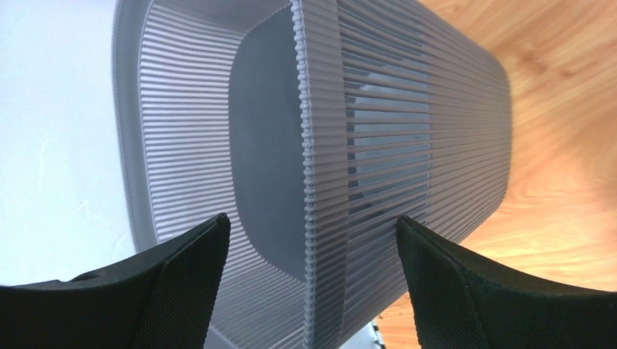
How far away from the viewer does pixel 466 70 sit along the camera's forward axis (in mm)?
216

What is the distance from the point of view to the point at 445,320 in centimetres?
9.0

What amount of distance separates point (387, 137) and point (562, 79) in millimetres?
250

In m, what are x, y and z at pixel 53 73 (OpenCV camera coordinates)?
(-0.338, -0.136, 0.402)

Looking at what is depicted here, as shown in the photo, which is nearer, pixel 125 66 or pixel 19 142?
pixel 125 66

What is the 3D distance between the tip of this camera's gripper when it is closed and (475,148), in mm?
148

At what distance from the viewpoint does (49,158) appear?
0.36m

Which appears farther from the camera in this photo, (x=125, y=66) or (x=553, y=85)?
(x=553, y=85)

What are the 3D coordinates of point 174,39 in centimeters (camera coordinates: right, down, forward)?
(-11.2, -11.1, 25.0)

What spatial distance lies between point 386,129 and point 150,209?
0.22 meters

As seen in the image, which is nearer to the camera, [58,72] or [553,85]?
[553,85]

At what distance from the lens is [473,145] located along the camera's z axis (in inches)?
8.84

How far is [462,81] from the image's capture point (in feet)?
0.68

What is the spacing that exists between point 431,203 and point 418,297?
0.07 meters

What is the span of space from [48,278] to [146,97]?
0.764 ft

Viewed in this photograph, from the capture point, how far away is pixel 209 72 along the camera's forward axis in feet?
0.90

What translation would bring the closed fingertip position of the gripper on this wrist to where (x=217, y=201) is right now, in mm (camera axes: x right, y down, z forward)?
(-91, 3, 147)

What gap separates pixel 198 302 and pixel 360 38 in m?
0.11

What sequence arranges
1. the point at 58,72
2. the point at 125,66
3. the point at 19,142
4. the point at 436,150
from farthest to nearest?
the point at 58,72, the point at 19,142, the point at 125,66, the point at 436,150

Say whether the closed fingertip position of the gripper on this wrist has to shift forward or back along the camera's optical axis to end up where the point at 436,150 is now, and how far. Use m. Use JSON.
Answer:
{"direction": "forward", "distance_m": 0.027}

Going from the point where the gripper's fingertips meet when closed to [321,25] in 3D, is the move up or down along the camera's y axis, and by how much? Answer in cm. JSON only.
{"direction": "up", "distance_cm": 7.0}

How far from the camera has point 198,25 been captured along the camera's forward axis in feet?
0.83

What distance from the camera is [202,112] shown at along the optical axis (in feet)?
0.92

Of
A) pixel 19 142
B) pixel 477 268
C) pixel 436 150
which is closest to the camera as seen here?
pixel 477 268

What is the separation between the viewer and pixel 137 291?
6.9 centimetres

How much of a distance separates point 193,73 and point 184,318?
0.749 feet

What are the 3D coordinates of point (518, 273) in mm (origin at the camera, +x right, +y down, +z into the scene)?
(53, 25, 80)
